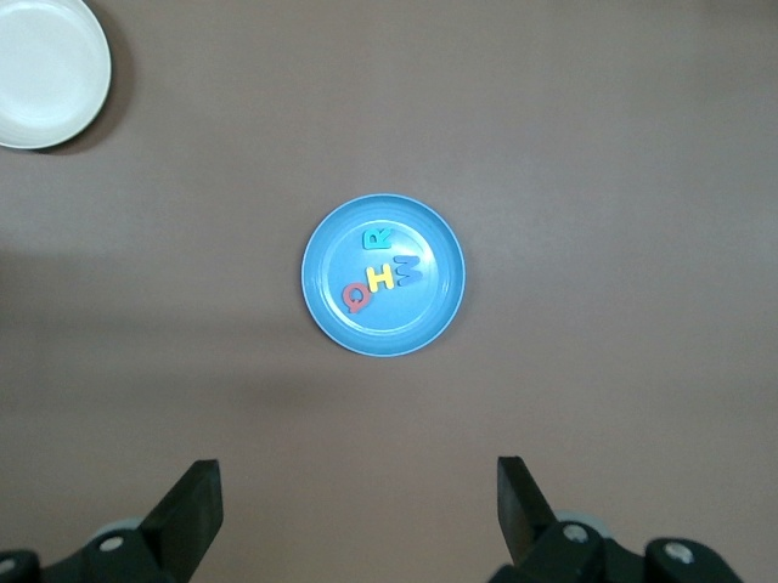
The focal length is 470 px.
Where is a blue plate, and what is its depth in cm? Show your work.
Pixel: (328, 310)
Edge pixels: (300, 275), (466, 275)
Size in pixels = 466 - 300 = 166 px
True size ~ 20.1 cm
Distance from the camera = focal length * true size / size in pixels = 470 * 20.1 / 166 = 56.9 cm
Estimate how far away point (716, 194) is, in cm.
60.7
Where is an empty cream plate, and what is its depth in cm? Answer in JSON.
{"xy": [43, 73], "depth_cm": 56.0}
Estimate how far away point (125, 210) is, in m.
0.58
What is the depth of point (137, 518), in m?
0.60
